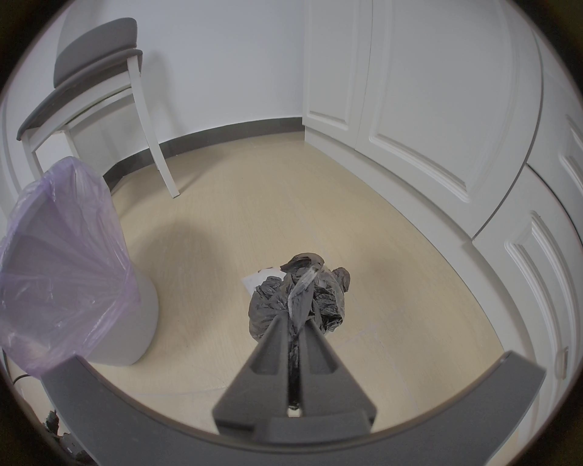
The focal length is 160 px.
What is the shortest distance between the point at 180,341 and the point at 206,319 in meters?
0.055

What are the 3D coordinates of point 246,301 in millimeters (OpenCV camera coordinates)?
(-68, 104, 225)

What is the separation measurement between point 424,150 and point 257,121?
831 mm

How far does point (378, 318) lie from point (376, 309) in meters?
0.014

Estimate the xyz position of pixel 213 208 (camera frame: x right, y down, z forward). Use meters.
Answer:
(-0.196, -0.063, 0.374)

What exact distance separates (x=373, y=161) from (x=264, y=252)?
0.390 meters

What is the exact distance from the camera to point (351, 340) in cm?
18.5

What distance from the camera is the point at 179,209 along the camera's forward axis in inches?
14.80

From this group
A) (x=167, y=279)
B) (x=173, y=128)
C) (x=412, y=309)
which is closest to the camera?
(x=412, y=309)

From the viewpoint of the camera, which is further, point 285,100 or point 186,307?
point 285,100

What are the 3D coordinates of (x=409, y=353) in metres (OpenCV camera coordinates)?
(0.177, 0.178, 0.162)

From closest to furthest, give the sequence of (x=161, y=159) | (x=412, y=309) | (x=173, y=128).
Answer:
(x=412, y=309)
(x=161, y=159)
(x=173, y=128)

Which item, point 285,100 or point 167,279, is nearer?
point 167,279

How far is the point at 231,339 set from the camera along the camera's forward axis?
18.6 cm

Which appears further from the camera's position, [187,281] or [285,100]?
[285,100]

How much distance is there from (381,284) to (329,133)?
0.535 meters

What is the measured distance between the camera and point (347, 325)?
200mm

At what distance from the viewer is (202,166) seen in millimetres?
561

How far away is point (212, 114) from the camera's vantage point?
0.644 m

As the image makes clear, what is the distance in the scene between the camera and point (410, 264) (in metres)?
0.266

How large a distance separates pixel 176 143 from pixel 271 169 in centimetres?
62.2

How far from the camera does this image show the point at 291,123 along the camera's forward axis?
2.725ft

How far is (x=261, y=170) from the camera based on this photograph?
50.9cm
